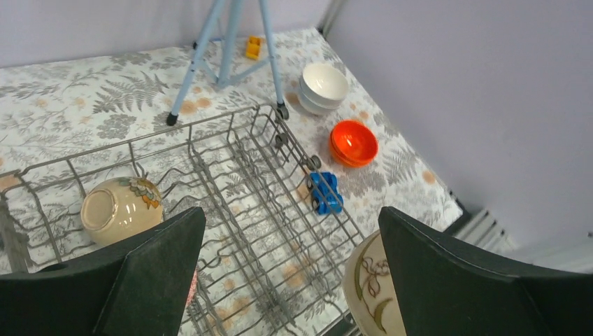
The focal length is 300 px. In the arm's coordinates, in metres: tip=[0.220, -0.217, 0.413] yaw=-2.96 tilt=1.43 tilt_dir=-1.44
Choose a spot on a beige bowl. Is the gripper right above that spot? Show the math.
Beige bowl: pixel (122, 206)
Where the gripper would land: (210, 307)
Gap right in the image ≈ -0.143 m
Gap up in the image ≈ 0.109 m
Image right, in the arm's axes = (cos(yaw), sin(yaw)) = (cos(-2.96), sin(-2.96)) = (-0.984, -0.181)
Image up, in the arm's axes = (-sin(yaw), cos(yaw)) = (0.181, -0.984)
Move = gap right × image right + gap up × image up = -0.143 × (-0.984, -0.181) + 0.109 × (0.181, -0.984) = (0.160, -0.081) m
Goal = tip + move = (0.220, -0.217) + (0.160, -0.081) = (0.380, -0.298) m
Length of the move = √(0.160² + (-0.081)²) = 0.179 m
Lined up (within 0.02 m)? 0.179 ≥ 0.02, so no
